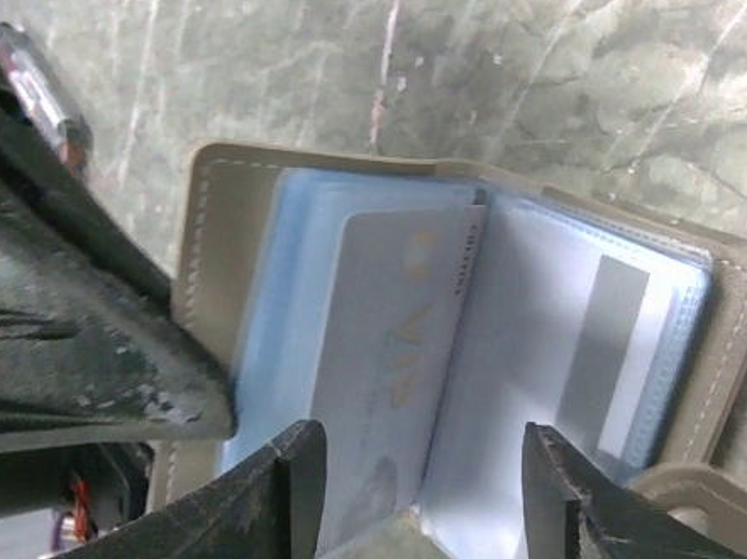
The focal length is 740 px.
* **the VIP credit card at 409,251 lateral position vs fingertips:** 0.3cm to the left.
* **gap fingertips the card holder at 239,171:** 6.2cm.
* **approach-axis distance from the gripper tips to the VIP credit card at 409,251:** 3.6cm.
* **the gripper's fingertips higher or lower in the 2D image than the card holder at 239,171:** Lower.
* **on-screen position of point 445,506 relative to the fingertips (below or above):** Below.
